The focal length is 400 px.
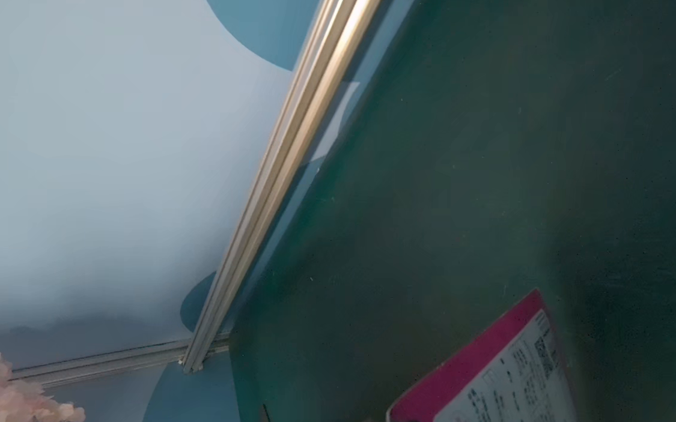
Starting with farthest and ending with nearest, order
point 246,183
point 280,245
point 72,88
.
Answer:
1. point 280,245
2. point 246,183
3. point 72,88

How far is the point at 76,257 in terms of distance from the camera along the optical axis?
1.917ft

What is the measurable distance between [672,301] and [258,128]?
0.409 meters

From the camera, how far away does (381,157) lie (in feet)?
1.306

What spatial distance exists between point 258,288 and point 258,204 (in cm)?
27.7

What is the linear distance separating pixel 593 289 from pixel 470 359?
0.434 feet

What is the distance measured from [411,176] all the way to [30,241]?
477 mm

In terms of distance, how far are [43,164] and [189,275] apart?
316 millimetres

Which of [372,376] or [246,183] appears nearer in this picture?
[372,376]

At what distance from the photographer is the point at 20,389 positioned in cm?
59.8

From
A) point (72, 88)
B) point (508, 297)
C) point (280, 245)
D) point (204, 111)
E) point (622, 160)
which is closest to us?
point (622, 160)

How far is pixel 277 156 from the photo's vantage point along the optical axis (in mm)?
440

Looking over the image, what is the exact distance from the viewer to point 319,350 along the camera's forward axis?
1.718 ft

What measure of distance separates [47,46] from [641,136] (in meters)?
0.417

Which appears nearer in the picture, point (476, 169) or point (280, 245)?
point (476, 169)

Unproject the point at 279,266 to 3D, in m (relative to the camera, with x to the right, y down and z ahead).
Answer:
(-0.090, 0.082, 0.647)

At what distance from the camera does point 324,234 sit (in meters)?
0.508

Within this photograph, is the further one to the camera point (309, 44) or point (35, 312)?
point (35, 312)

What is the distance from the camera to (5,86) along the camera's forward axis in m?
0.361

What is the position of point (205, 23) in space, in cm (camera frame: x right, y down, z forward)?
(-11.0, -14.8, 35.9)

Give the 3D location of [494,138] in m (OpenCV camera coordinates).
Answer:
(0.111, -0.047, 0.276)

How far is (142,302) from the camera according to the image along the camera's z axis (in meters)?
0.750

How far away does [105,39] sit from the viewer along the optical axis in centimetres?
35.0
